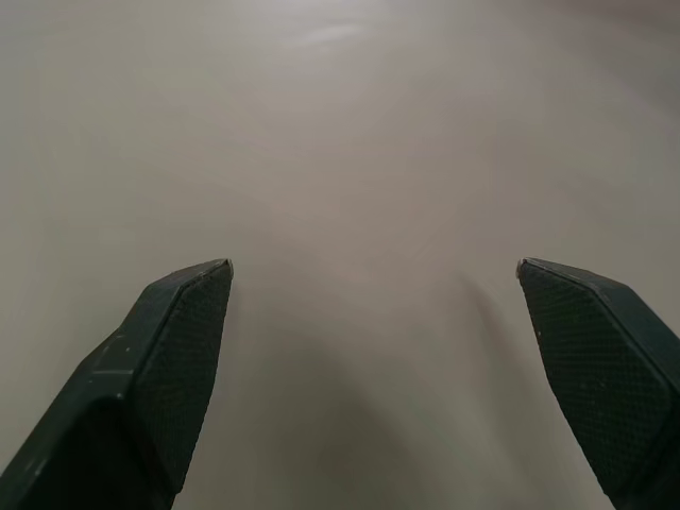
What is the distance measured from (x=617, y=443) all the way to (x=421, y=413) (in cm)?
4.4

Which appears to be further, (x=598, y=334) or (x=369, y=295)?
(x=369, y=295)

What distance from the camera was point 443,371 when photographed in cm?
10.7

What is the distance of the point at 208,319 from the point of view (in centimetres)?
8.1

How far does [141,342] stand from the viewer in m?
0.062

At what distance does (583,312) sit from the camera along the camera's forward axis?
0.074 m

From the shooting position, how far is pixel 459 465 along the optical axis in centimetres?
9.0

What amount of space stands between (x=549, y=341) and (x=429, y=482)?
3.9cm

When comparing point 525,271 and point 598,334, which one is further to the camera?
point 525,271

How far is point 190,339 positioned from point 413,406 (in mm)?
56

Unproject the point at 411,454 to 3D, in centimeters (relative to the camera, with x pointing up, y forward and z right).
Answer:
(-4.4, 9.2, 1.6)

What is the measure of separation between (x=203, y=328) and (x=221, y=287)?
17mm

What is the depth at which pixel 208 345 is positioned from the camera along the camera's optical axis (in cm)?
8.0

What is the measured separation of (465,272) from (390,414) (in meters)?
0.049

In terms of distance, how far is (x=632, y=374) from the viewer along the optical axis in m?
0.061

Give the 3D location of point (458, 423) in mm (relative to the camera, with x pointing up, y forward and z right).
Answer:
(-39, 97, 28)

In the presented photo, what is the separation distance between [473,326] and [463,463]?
37mm

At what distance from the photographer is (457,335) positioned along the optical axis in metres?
0.113

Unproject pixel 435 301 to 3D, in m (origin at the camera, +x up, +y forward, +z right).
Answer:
(-0.013, 0.120, 0.027)

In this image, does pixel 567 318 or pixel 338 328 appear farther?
pixel 338 328

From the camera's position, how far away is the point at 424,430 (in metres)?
0.096
